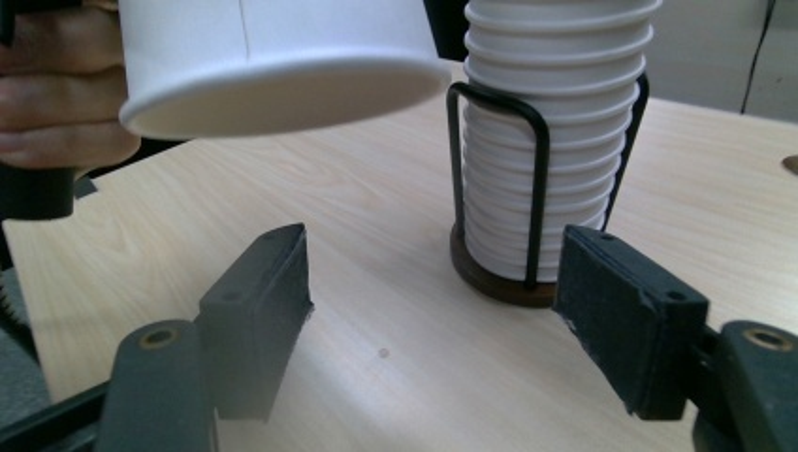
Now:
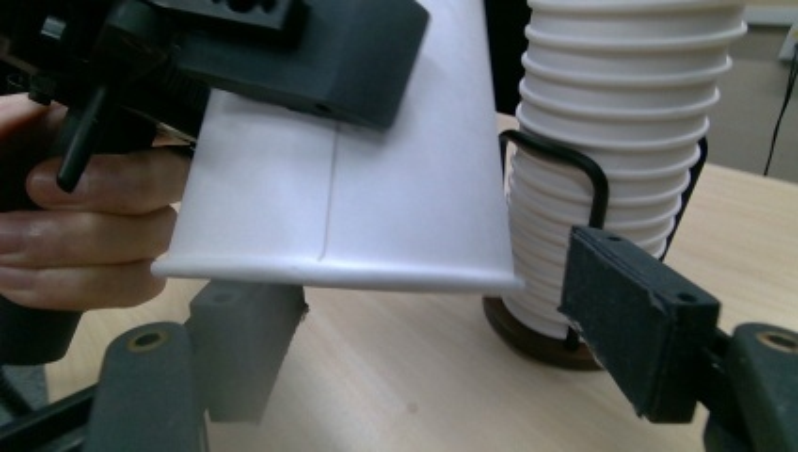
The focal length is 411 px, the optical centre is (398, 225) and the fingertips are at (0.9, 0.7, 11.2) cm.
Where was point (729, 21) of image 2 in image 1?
out of view
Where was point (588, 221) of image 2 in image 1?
[533, 167]
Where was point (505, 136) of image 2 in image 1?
[454, 89]
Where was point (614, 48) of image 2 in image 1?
out of view
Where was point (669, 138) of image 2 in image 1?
[605, 80]
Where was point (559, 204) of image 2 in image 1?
[506, 152]
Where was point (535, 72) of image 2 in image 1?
[476, 23]
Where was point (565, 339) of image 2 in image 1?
[524, 280]
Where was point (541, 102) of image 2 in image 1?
[483, 53]
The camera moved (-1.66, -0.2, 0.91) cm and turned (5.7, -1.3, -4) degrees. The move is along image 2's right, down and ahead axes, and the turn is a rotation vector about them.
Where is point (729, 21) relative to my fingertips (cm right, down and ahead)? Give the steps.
In image 1: out of view, so can't triangulate
Depth by eye ≈ 15.5 cm
Right of the camera ≈ 12.6 cm
Down from the camera ≈ -7.8 cm
From the fingertips = (right, down, depth) - fingertips = (12.6, -7.8, 15.5) - (0.9, 0.7, 11.2) = (11.7, -8.5, 4.3) cm
Between the fingers? no
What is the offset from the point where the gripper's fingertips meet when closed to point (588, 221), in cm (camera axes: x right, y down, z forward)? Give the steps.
In image 1: (533, 167)
Lens distortion: small
Without the rotation = (533, 167) rotated by (-5.7, 1.3, 4) degrees = (545, 218)
Disparity in x = 545 - 588 = -43 px
Pixels from centre = 545 - 398 = 147 px
Depth = (focal length × move right - pixels from centre × move ahead) / disparity = (411 × (-1.66) - 147 × 0.91) / (-43) = (-682.26 - 133.77) / (-43) = -816.03 / (-43) = 19.0 cm
Right of the camera = (x - centre x) × depth / focal length = (588 - 398) × 19.0 / 411 = 8.8 cm
Down from the camera = (y - centre y) × depth / focal length = (221 - 225) × 19.0 / 411 = -0.2 cm
From the fingertips = (right, down, depth) - fingertips = (8.8, -0.2, 19.0) - (0.9, 0.7, 11.2) = (7.9, -0.9, 7.8) cm
Between the fingers? no
